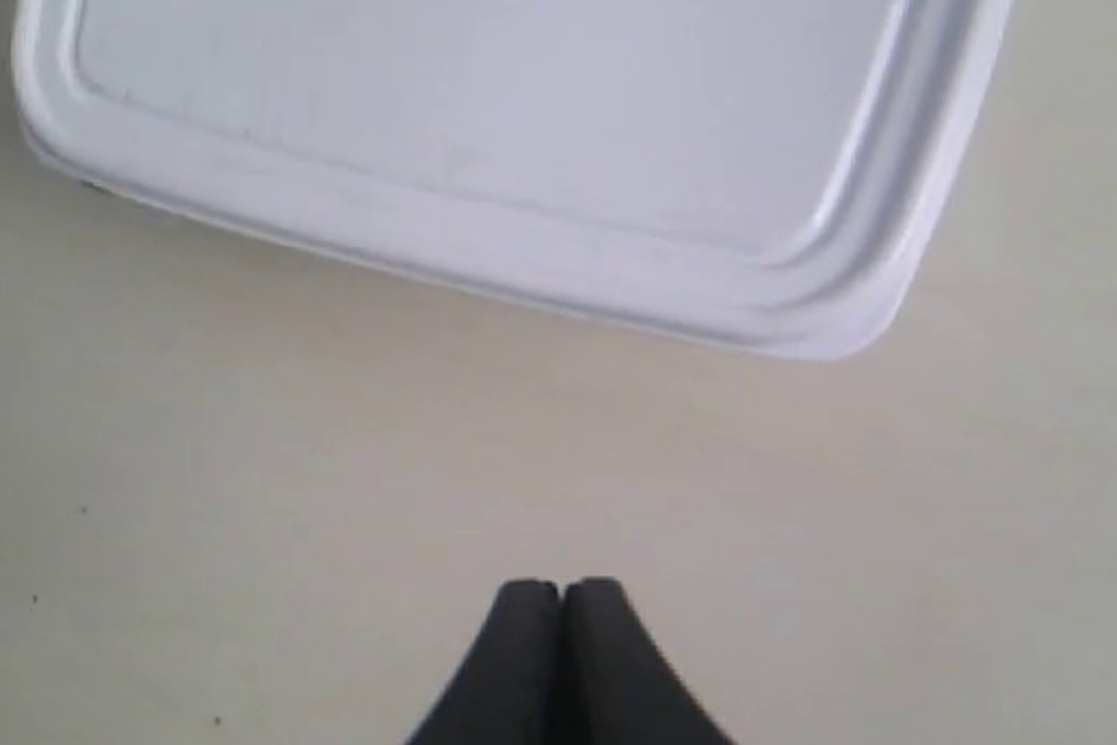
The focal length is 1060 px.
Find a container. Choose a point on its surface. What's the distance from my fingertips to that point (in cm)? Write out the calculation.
Where the fingertips would meet: at (562, 661), depth ≈ 12.0 cm
Container: at (511, 79), depth ≈ 20.7 cm
Ahead = object depth - fingertip depth = 20.7 - 12.0 = 8.7 cm
Right of the fingertips ≈ -0.9 cm
Down from the fingertips ≈ -8.8 cm
Total distance = √(ahead² + right² + down²) = √(8.7² + (-0.9)² + (-8.8)²) = 12.4 cm
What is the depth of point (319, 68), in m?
0.216
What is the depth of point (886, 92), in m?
0.185
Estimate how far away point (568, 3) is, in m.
0.205
